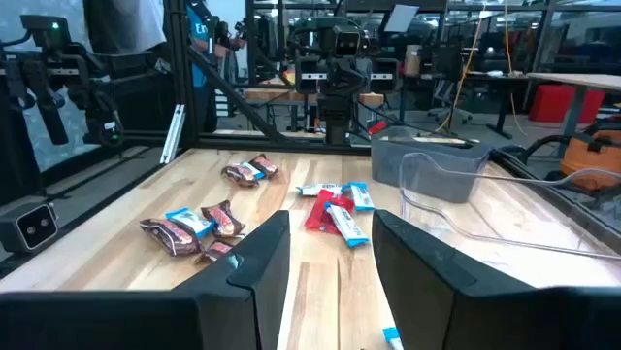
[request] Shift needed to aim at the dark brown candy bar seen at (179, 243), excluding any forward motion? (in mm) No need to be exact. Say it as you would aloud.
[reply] left one hundred sixty-four millimetres, down one hundred fifty-four millimetres
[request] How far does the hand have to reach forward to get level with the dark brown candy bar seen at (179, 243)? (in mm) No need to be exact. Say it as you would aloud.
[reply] two hundred twenty-five millimetres
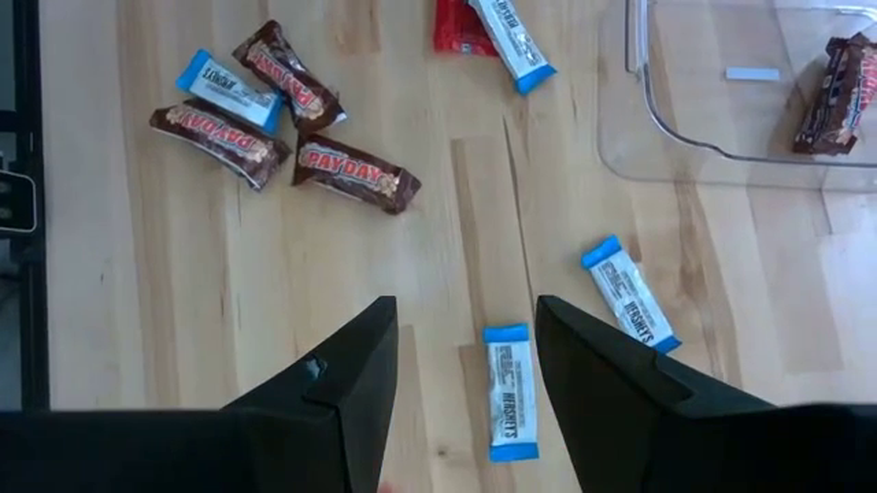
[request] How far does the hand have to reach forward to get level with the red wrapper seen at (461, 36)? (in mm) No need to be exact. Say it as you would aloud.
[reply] two hundred eighty-six millimetres
